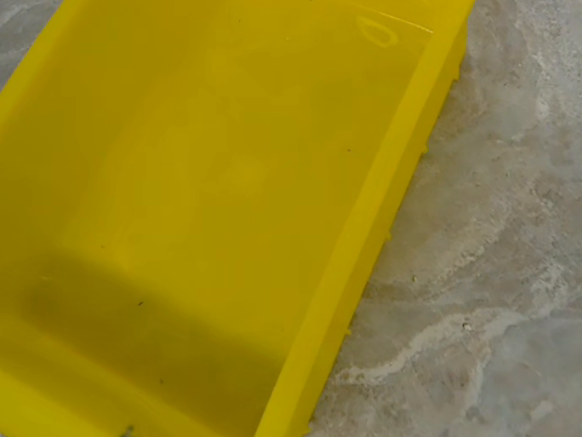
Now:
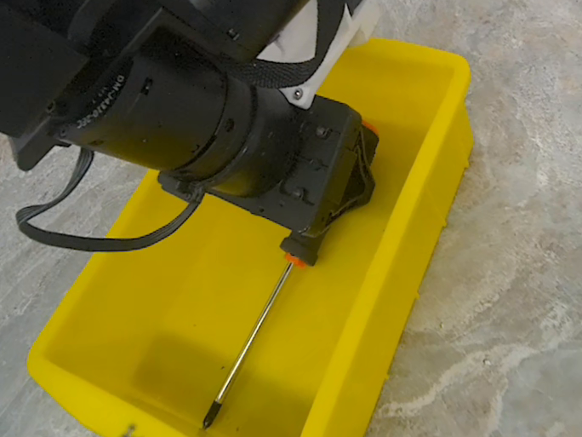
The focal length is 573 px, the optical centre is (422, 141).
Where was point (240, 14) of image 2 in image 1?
moved
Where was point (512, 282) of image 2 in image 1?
[501, 233]
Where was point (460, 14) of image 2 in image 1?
out of view
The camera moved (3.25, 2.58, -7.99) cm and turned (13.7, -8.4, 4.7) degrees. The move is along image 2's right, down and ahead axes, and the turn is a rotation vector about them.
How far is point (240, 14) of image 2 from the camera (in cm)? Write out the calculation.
In image 1: it moved, so can't triangulate
Depth by eye ≈ 20.7 cm
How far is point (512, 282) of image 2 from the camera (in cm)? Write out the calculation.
In image 1: (501, 233)
Lens distortion: small, but non-square pixels can throw off triangulation
Depth by eye ≈ 34.1 cm
